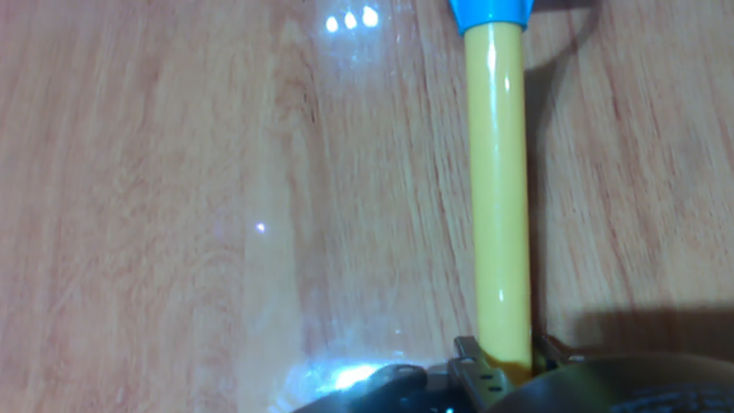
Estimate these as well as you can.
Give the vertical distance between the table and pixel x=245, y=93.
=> Its height is 0.0 centimetres.
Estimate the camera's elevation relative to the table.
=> It's 27.2 centimetres up.
